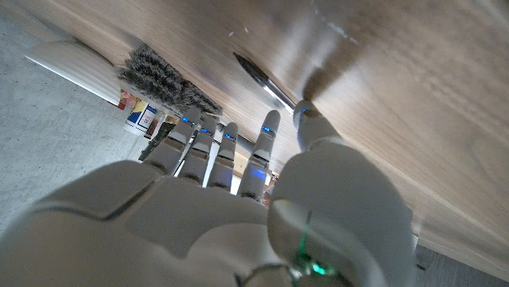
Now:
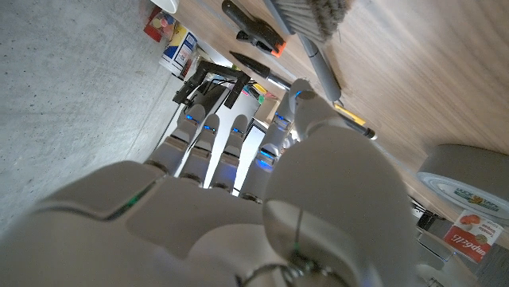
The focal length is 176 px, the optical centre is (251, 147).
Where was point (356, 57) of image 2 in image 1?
[248, 129]
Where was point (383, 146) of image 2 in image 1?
hidden
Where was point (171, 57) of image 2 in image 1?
[134, 122]
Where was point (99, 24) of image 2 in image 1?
[61, 104]
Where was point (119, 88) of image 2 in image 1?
[83, 155]
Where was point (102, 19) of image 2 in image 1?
[65, 100]
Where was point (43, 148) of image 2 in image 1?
out of view
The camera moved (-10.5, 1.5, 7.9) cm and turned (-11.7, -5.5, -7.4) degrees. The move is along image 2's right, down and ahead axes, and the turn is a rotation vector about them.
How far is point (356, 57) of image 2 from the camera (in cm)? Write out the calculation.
Match in image 1: (248, 129)
Lens distortion: small, but non-square pixels can throw off triangulation
Depth ≈ 23.2 cm
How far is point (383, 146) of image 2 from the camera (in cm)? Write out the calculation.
Match in image 1: hidden, so can't triangulate
Depth ≈ 44.2 cm
